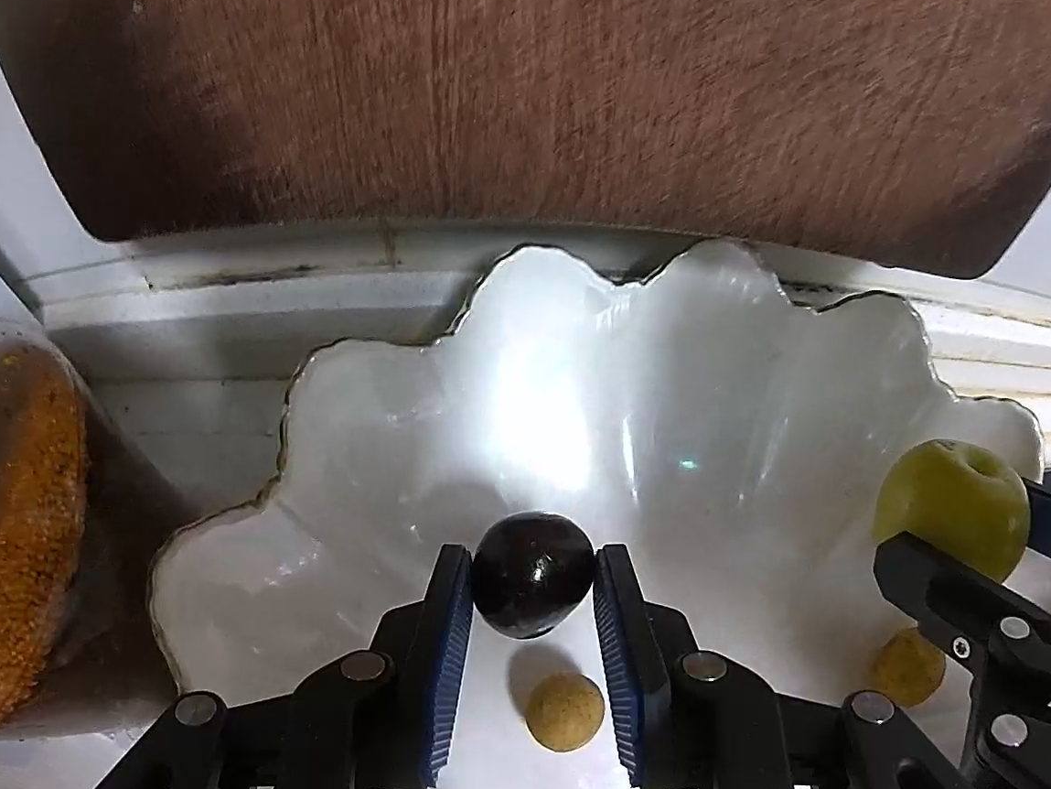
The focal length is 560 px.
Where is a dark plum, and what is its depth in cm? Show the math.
Pixel: (536, 562)
Opposite edges: (483, 616), (575, 524)
Size in pixels = √((575 - 483)² + (616 - 524)²) = 130 px
Actual size ≈ 2.8 cm
Distance from the camera = focal length × actual size / size in pixels = 560 × 2.8 / 130 = 12.1 cm
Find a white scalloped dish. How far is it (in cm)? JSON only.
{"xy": [713, 426], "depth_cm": 18.2}
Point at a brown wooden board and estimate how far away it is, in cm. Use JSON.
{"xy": [851, 25], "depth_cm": 7.4}
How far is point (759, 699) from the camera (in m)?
0.07
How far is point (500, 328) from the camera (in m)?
0.15
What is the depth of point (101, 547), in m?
0.09
